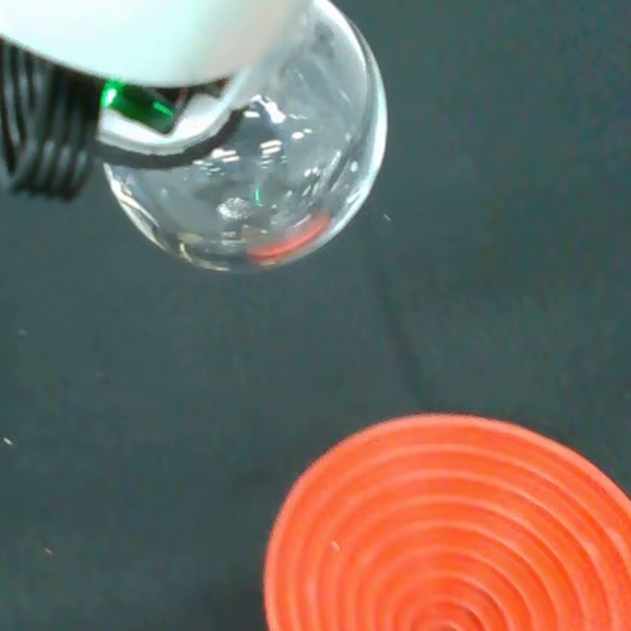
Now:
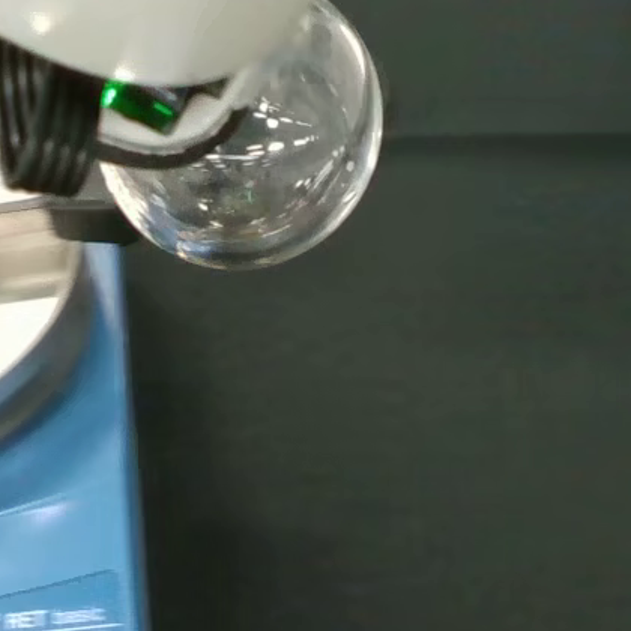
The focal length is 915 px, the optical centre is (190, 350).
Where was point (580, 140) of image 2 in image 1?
out of view
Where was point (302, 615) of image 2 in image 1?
out of view
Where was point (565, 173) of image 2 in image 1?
out of view
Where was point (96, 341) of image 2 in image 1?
out of view
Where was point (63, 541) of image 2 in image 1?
out of view
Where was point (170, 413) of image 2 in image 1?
out of view
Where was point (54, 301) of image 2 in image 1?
out of view
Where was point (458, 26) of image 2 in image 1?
out of view
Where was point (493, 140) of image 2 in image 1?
out of view
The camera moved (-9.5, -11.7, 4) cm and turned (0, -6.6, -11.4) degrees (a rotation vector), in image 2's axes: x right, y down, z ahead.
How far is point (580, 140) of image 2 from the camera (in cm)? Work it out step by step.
In image 1: out of view, so can't triangulate
Estimated depth ≈ 43.9 cm
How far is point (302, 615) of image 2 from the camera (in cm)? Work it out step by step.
In image 1: out of view, so can't triangulate
Estimated depth ≈ 31.2 cm
